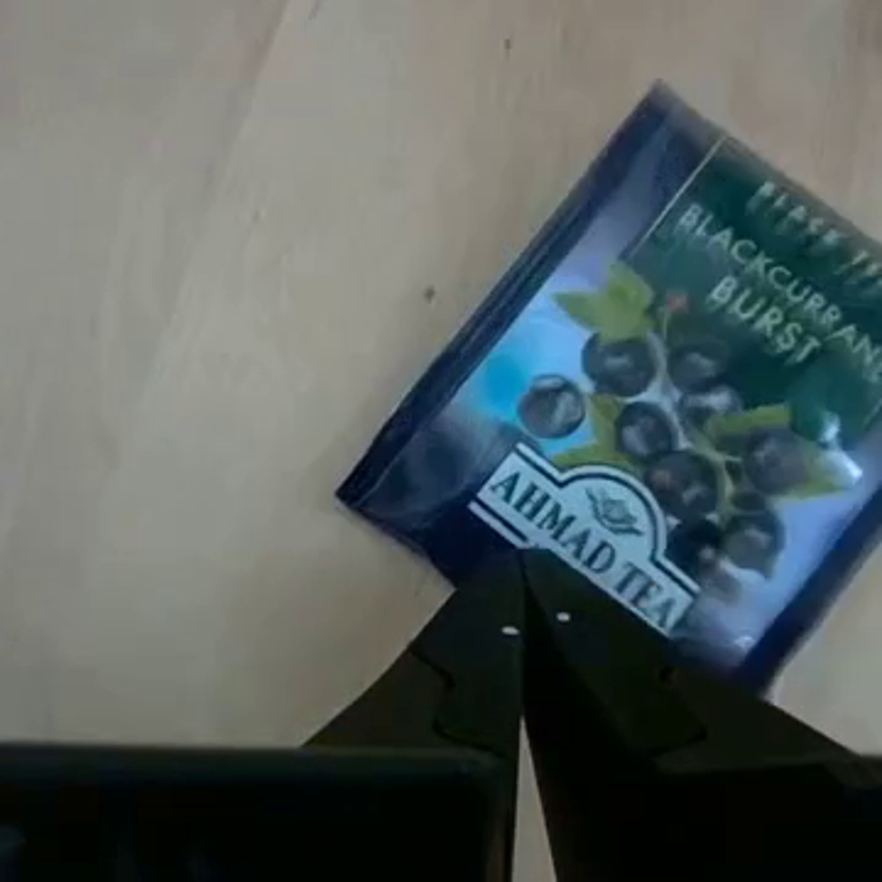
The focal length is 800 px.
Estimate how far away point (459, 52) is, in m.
0.130
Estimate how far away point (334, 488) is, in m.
0.113
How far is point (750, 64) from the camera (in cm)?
13.6
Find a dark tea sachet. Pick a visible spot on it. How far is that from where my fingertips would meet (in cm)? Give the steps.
Where the fingertips would meet: at (492, 588), depth ~ 11.0 cm
Dark tea sachet: at (692, 405), depth ~ 11.2 cm
Ahead = object depth - fingertip depth = 11.2 - 11.0 = 0.2 cm
Right of the fingertips ~ 2.8 cm
Down from the fingertips ~ -2.5 cm
Straight-line distance = sqrt(ahead**2 + right**2 + down**2) = sqrt(0.2**2 + 2.8**2 + (-2.5)**2) = 3.8 cm
